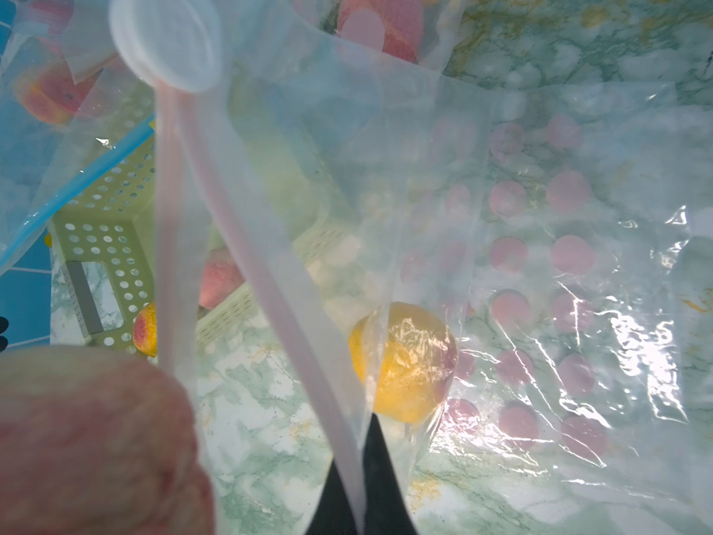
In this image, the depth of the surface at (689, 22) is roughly 7.7 inches.
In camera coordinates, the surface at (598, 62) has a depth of 8.4 inches.
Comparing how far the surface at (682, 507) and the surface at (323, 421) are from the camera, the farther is the surface at (682, 507).
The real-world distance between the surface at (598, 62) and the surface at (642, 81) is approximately 1.2 inches.
